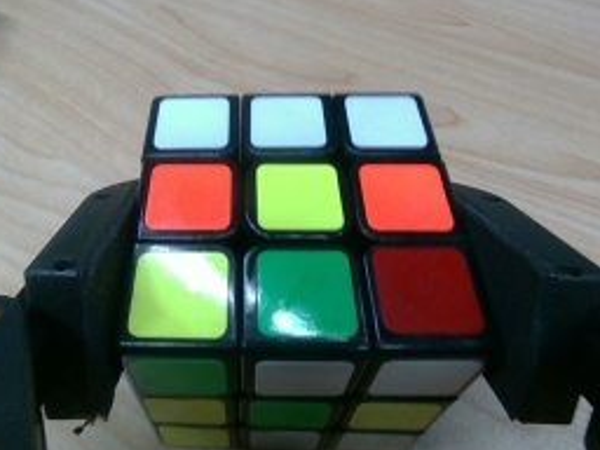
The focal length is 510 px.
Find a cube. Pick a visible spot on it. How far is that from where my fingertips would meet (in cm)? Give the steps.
Where the fingertips would meet: at (278, 235), depth ≈ 11.2 cm
Cube: at (305, 256), depth ≈ 7.7 cm
Ahead = object depth − fingertip depth = 7.7 − 11.2 = -3.5 cm
Right of the fingertips ≈ 0.1 cm
Down from the fingertips ≈ 0.1 cm
Total distance = √(ahead² + right² + down²) = √((-3.5)² + 0.1² + 0.1²) = 3.5 cm
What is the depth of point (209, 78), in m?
0.200
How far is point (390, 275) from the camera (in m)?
0.075
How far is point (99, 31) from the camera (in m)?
0.223
